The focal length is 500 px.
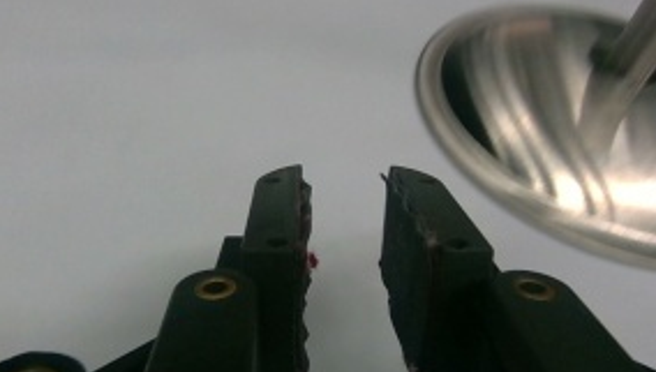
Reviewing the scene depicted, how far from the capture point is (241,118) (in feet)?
0.592

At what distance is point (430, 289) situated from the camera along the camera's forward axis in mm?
77

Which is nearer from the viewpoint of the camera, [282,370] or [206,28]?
[282,370]

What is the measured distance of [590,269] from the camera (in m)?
0.153

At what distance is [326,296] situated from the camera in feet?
0.451

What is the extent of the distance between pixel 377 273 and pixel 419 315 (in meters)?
0.063

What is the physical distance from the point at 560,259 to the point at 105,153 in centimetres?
14.8

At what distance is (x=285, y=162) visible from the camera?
169 mm

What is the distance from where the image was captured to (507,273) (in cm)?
7.6

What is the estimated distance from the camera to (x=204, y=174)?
0.532 ft

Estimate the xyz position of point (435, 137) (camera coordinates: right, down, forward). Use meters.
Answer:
(0.038, -0.017, 0.184)

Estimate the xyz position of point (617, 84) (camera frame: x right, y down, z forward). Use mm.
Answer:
(114, -40, 205)

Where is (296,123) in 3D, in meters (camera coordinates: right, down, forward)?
(-0.012, -0.023, 0.182)

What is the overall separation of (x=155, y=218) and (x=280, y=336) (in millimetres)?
86

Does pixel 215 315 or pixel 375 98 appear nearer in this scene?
pixel 215 315

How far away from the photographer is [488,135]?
18.1 cm

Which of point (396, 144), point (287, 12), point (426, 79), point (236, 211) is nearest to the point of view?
point (236, 211)

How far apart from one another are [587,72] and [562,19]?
4.1 cm

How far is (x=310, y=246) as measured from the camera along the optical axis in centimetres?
14.8

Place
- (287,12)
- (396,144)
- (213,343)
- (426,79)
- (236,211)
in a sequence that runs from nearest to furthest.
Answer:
1. (213,343)
2. (236,211)
3. (396,144)
4. (426,79)
5. (287,12)

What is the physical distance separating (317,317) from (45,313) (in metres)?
0.072

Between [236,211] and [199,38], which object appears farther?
[199,38]

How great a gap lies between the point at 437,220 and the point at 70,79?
16.1 centimetres
